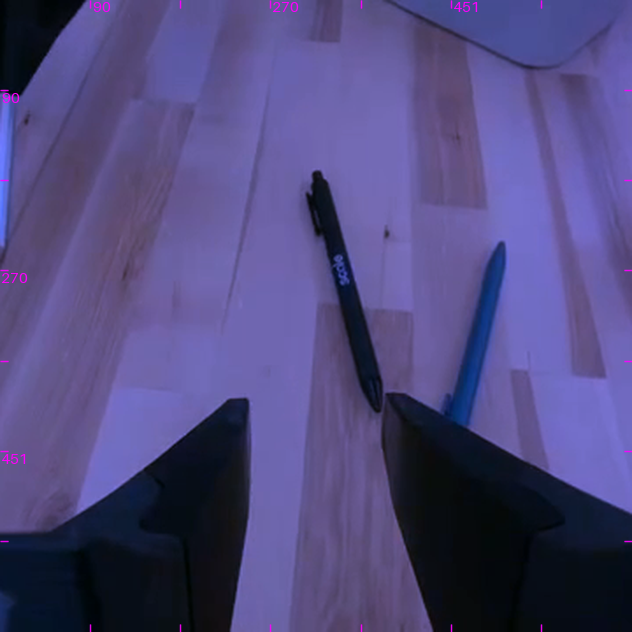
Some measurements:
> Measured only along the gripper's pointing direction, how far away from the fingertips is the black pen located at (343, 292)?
169 millimetres
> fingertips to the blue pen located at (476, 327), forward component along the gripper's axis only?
156 millimetres
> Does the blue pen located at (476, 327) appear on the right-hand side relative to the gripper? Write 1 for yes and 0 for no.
1
